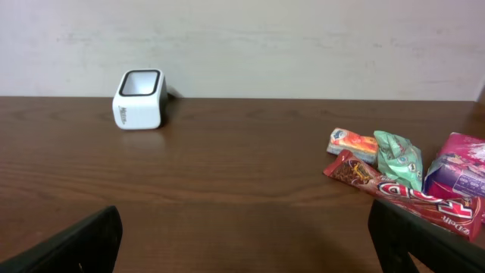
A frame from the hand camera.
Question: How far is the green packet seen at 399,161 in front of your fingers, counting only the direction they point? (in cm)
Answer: 22 centimeters

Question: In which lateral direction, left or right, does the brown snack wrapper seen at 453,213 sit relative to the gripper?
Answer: Right

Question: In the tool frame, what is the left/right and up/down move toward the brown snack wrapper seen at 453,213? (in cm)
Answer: Right: 23 centimeters and down: 11 centimeters

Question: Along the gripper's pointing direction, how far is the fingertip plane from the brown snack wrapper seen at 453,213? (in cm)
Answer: 13 centimeters

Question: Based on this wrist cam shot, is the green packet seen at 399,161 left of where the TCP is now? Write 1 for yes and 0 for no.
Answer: 0

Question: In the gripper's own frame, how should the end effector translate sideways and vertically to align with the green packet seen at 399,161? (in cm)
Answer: Right: 22 centimeters and down: 10 centimeters

